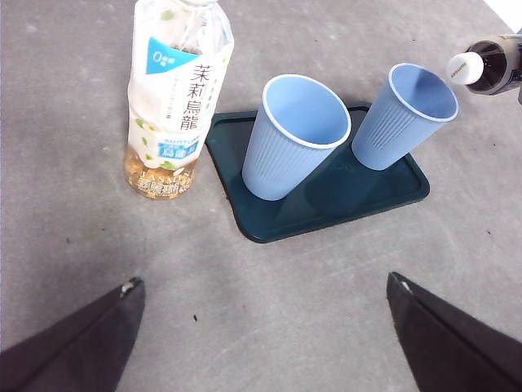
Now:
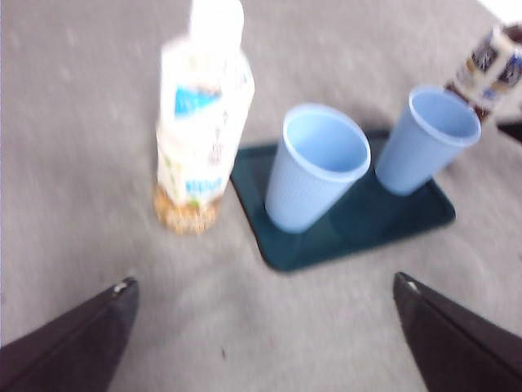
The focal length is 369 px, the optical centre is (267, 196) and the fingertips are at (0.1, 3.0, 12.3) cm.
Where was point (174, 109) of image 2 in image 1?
[147, 65]
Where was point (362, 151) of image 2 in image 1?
[342, 120]
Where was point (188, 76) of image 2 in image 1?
[163, 31]
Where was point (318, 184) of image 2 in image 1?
[296, 151]
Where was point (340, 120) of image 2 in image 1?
[321, 88]
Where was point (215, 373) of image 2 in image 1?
[186, 336]
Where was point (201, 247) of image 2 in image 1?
[174, 212]
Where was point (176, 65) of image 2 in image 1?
[151, 19]
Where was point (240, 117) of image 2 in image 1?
[218, 78]
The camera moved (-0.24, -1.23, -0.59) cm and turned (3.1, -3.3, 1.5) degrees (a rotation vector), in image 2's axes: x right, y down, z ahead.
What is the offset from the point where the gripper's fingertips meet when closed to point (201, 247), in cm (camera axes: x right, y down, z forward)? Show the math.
In image 1: (174, 212)
Lens distortion: small, but there's too little parallax to triangulate reliably
Estimated depth ≈ 36.1 cm
Right of the camera = (x - centre x) * depth / focal length = (201 - 267) * 36.1 / 369 = -6.5 cm
Down from the camera = (y - centre y) * depth / focal length = (247 - 196) * 36.1 / 369 = 5.0 cm
Offset = (right, down, depth) - fingertips = (-6.5, 5.0, 36.1) - (0.1, 3.0, 12.3) = (-6.6, 2.0, 23.8) cm
Between the fingers? no
